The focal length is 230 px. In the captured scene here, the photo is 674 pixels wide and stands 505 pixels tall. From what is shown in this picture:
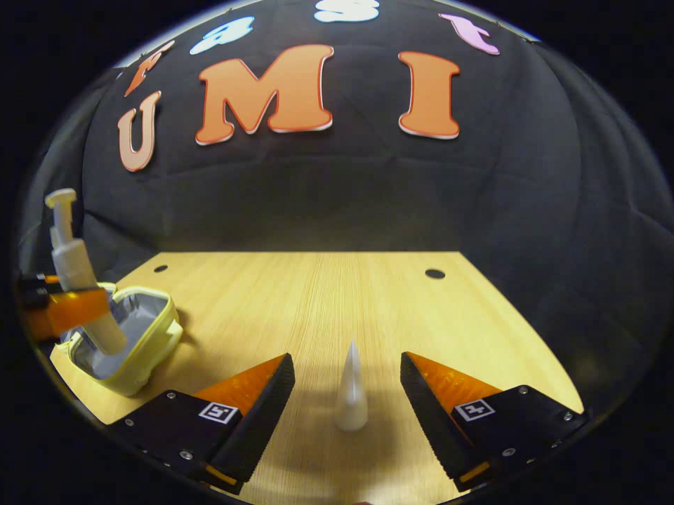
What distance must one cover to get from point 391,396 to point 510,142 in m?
0.716

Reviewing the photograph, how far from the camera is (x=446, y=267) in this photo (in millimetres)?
542

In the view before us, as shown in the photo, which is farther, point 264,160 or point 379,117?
point 264,160

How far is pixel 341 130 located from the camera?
438 millimetres

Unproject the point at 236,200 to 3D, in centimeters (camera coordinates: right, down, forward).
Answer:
(-26.4, -15.6, 54.2)

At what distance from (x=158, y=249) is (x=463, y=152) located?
1.017 metres

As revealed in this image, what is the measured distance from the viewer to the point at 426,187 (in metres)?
0.512

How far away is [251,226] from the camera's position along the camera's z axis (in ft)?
1.933

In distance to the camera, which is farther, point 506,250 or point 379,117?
point 506,250

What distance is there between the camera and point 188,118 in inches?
15.23

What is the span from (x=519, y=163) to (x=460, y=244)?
0.348 metres

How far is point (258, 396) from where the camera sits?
8.7cm

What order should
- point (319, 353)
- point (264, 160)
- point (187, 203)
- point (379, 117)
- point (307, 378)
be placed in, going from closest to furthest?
1. point (307, 378)
2. point (319, 353)
3. point (379, 117)
4. point (264, 160)
5. point (187, 203)

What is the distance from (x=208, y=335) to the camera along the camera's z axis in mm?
333

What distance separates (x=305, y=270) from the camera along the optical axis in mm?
550

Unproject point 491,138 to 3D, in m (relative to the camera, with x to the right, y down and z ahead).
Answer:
(0.404, -0.346, 0.416)

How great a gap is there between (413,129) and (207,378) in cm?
67.6

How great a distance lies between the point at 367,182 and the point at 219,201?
393 millimetres

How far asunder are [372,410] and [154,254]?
0.855 m

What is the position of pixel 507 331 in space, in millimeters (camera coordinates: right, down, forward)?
(315, 163, 305)

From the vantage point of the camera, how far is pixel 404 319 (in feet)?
1.237

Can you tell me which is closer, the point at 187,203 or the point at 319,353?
the point at 319,353

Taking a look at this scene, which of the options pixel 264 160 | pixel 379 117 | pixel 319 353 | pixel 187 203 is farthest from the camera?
pixel 187 203
